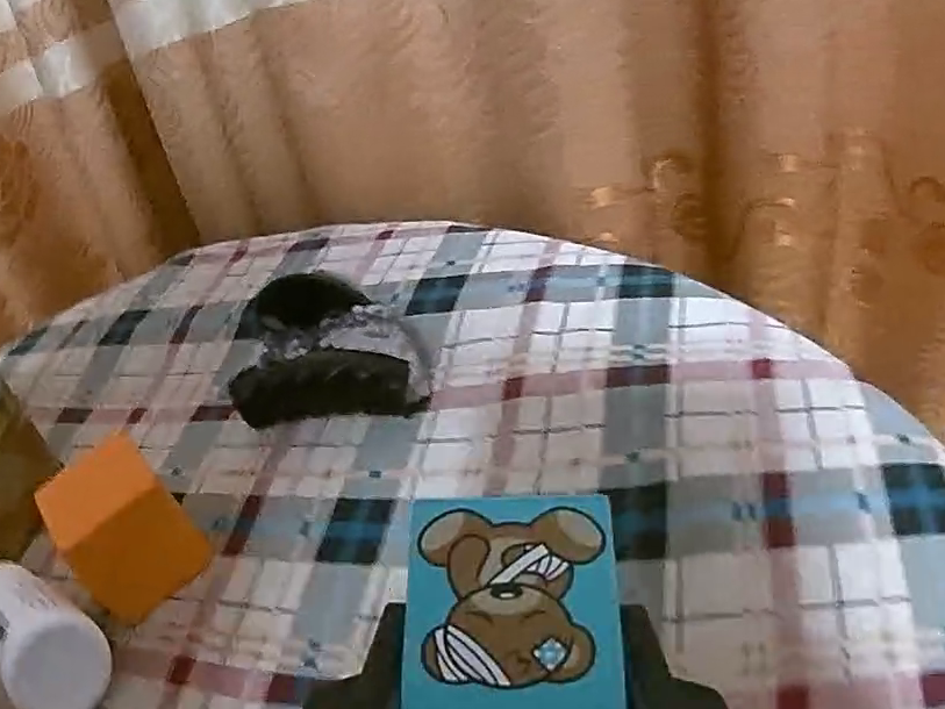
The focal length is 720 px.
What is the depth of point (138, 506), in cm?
18.4
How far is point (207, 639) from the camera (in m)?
0.190
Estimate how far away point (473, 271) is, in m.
0.282
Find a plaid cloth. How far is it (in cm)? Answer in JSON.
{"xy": [814, 560], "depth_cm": 16.6}
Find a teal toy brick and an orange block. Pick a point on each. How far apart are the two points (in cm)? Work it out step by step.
Teal toy brick: at (510, 613), depth ~ 10.1 cm
Orange block: at (116, 523), depth ~ 18.0 cm
Difference in the image plane ~ 11.1 cm
Depth difference = 18.0 - 10.1 = 7.9 cm
Straight-line distance = sqrt(difference in the image plane**2 + depth difference**2) = sqrt(11.1**2 + 7.9**2) = 13.6 cm
